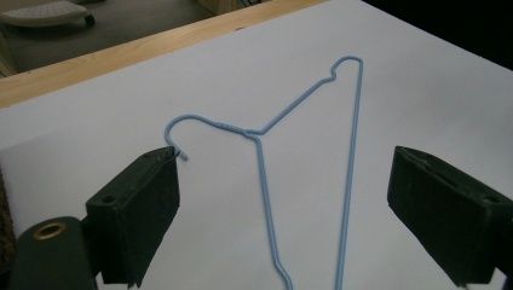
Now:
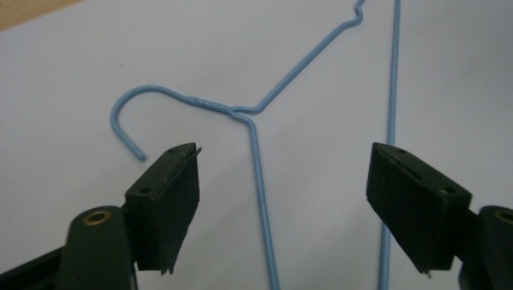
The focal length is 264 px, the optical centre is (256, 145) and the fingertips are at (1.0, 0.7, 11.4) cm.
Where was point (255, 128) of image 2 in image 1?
[261, 144]
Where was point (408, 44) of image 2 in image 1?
[367, 94]
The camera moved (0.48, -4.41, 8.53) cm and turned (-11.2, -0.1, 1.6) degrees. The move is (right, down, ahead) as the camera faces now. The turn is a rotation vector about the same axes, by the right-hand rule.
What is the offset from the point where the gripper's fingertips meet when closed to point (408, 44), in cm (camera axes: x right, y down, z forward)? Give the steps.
In image 1: (367, 94)
Lens distortion: small
Without the rotation = (367, 94) rotated by (11.2, 0.1, -1.6) degrees = (372, 34)
Disparity in x = 372 − 408 = -36 px
Pixels from centre = 372 − 256 = 116 px
Depth = (focal length × move right − pixels from centre × move ahead) / disparity = (264 × 0.48 − 116 × 8.53) / (-36) = (126.72 − 989.48) / (-36) = -862.76 / (-36) = 24.0 cm
Right of the camera ≈ 14.0 cm
Down from the camera ≈ -9.3 cm
From the fingertips = (right, down, depth) − fingertips = (14.0, -9.3, 24.0) − (1.0, 0.7, 11.4) = (13.0, -10.0, 12.6) cm
Between the fingers? no
